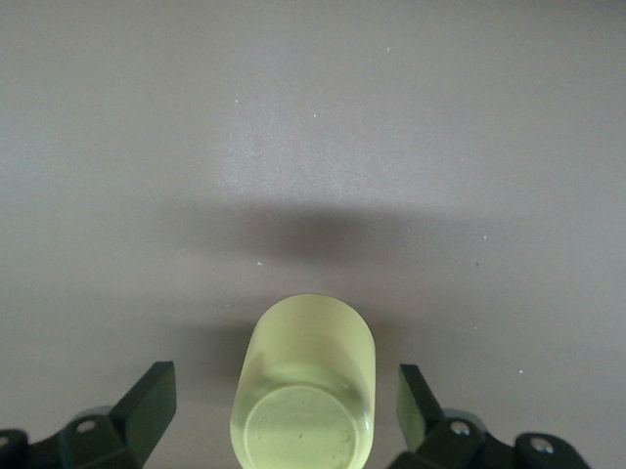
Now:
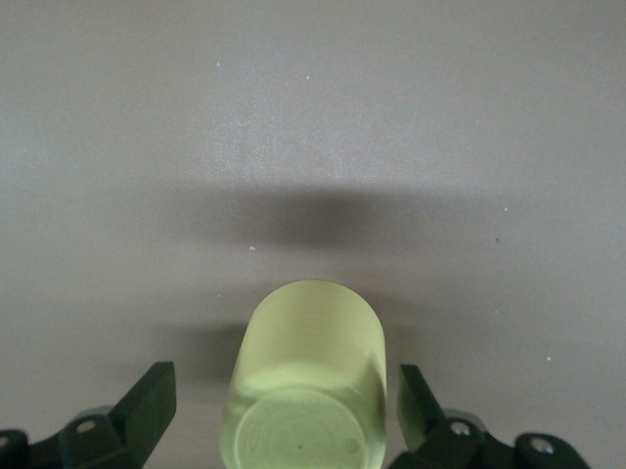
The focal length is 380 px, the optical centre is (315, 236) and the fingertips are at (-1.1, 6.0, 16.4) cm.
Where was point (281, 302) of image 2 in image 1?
[285, 313]
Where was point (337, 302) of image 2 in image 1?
[335, 314]
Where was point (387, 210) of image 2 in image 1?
[381, 234]
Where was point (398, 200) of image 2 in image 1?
[391, 226]
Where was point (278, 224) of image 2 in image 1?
[283, 243]
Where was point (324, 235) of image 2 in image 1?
[324, 254]
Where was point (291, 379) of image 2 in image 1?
[294, 378]
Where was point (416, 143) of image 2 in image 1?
[407, 176]
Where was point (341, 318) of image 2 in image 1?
[338, 328]
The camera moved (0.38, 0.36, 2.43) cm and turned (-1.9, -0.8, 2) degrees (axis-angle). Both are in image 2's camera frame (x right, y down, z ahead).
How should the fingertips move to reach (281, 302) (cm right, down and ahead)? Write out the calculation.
Same point in image 1: (285, 313)
Lens distortion: small
With the camera's turn undone = (285, 313) rotated by (1.9, 0.8, -2) degrees = (293, 301)
Disparity in x = 293 − 281 = 12 px
Pixels from centre = 293 − 315 = -22 px
Depth = (focal length × move right − pixels from centre × move ahead) ÷ disparity = (380 × 0.38 − (-22) × 2.43) ÷ 12 = (144.4 − (-53.46)) ÷ 12 = 197.86 ÷ 12 = 16.5 cm
Right of the camera = (x − centre x) × depth ÷ focal length = (281 − 315) × 16.5 ÷ 380 = -1.5 cm
Down from the camera = (y − centre y) × depth ÷ focal length = (302 − 236) × 16.5 ÷ 380 = 2.9 cm
From the fingertips = (right, down, depth) − fingertips = (-1.5, 2.9, 16.5) − (-1.1, 6.0, 16.4) = (-0.4, -3.1, 0.1) cm
Would the fingertips close on that exact spot? no
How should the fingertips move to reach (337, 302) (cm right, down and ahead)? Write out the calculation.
Same point in image 1: (335, 314)
Lens distortion: small
With the camera's turn undone = (335, 314) rotated by (1.9, 0.8, -2) degrees = (343, 300)
Disparity in x = 343 − 337 = 6 px, too small to triangulate
Depth ≈ 16.7 cm
Right of the camera = (x − centre x) × depth ÷ focal length = (337 − 315) × 16.7 ÷ 380 = 1.0 cm
Down from the camera = (y − centre y) × depth ÷ focal length = (302 − 236) × 16.7 ÷ 380 = 2.9 cm
From the fingertips = (right, down, depth) − fingertips = (1.0, 2.9, 16.7) − (-1.1, 6.0, 16.4) = (2.1, -3.1, 0.3) cm
Would the fingertips close on that exact spot? no
